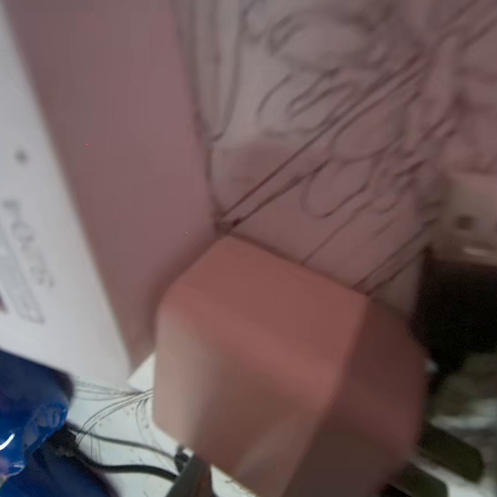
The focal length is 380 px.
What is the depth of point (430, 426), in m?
0.08
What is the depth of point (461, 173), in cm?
6.1
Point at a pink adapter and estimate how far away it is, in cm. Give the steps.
Pixel: (281, 382)
Edge pixels: (162, 299), (409, 455)
Size in the image = √((409 - 162)² + (455 - 299)²) = 292 px
Real size ≈ 4.9 cm
Distance = focal length × real size / size in the image = 380 × 4.9 / 292 = 6.4 cm
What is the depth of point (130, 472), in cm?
17.2
